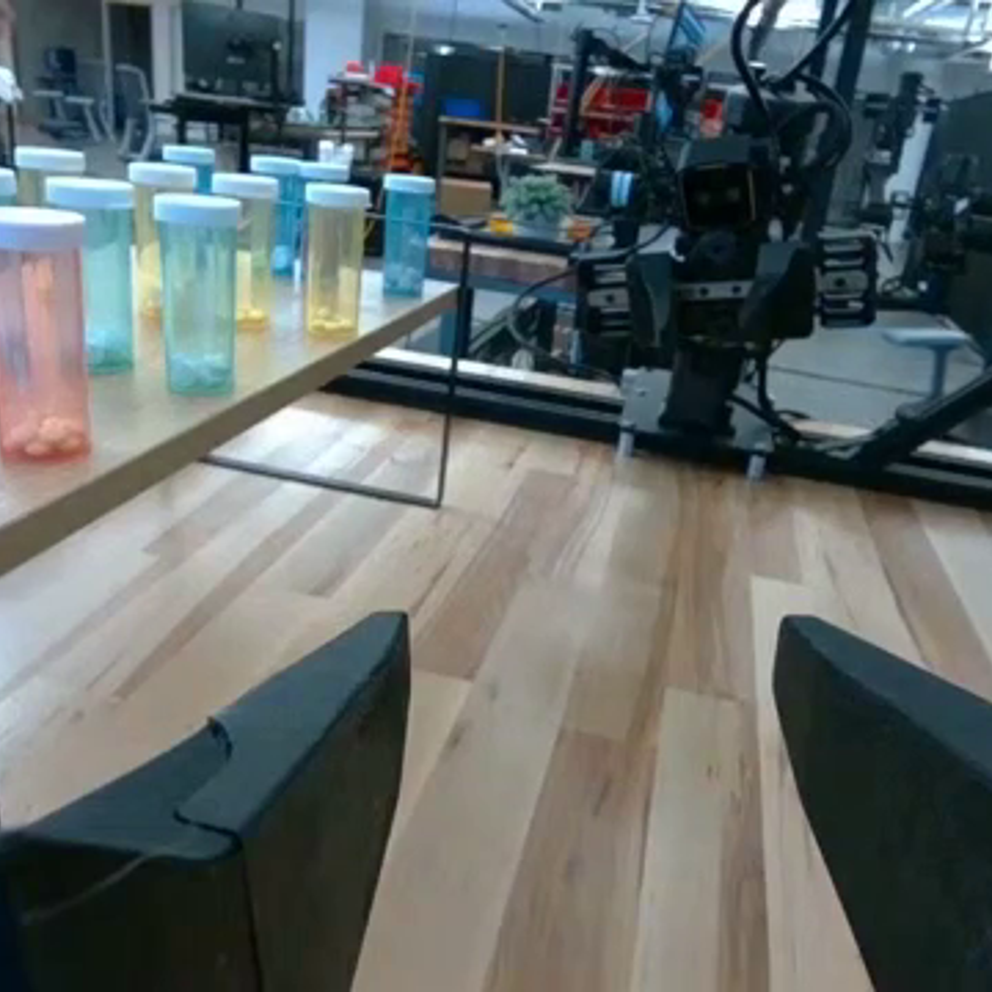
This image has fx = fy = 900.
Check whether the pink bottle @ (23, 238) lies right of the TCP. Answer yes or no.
No.
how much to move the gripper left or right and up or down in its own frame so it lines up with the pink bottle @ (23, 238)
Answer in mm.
127 millimetres to the left / 43 millimetres up.
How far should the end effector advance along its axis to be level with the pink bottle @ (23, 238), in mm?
116 millimetres.
